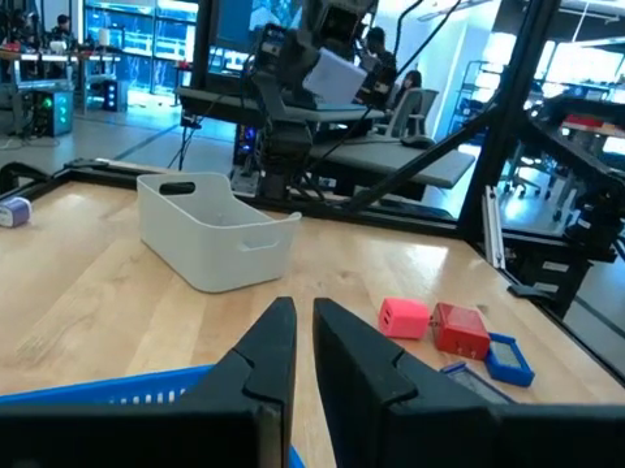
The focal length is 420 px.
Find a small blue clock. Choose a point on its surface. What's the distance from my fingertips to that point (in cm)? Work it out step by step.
Where the fingertips would meet: at (303, 311), depth ≈ 11.0 cm
Small blue clock: at (508, 365), depth ≈ 39.2 cm
Forward = object depth − fingertip depth = 39.2 − 11.0 = 28.2 cm
Right of the fingertips ≈ 21.9 cm
Down from the fingertips ≈ 10.1 cm
Straight-line distance = √(forward² + right² + down²) = √(28.2² + 21.9² + 10.1²) = 37.1 cm
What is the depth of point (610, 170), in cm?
73.9
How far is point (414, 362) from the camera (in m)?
0.071
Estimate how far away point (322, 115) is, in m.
1.082
